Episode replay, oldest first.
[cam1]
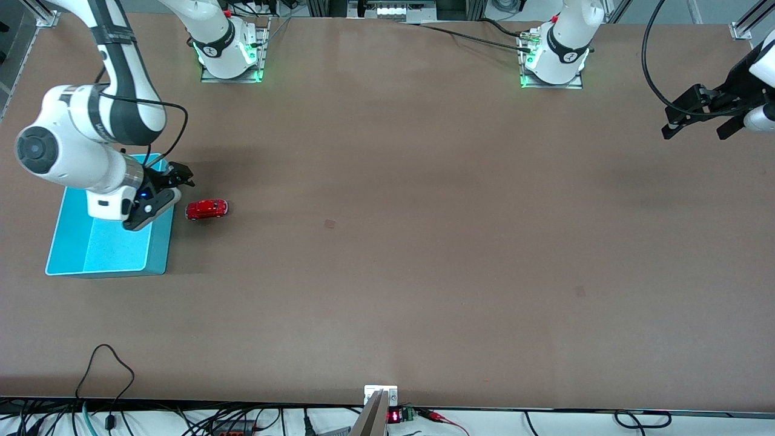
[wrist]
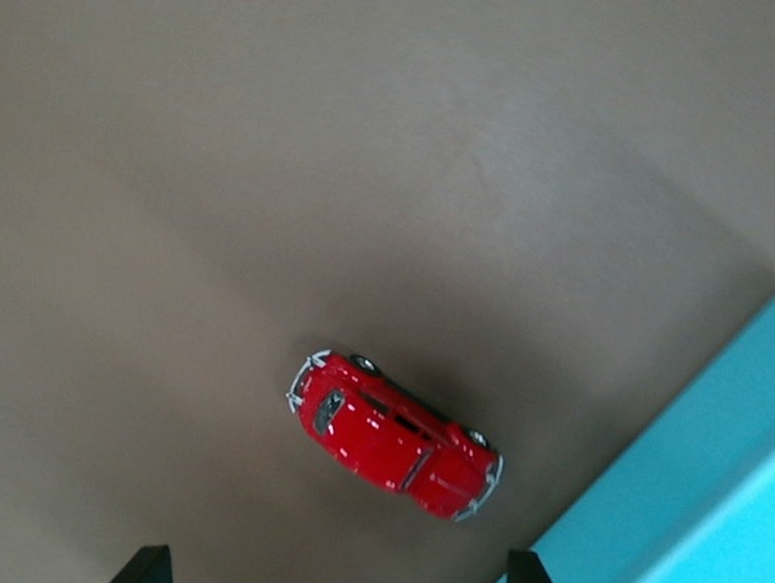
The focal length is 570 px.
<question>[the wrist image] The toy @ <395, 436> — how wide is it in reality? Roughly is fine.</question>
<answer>around 0.05 m</answer>
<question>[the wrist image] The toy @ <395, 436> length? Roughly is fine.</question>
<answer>around 0.11 m</answer>
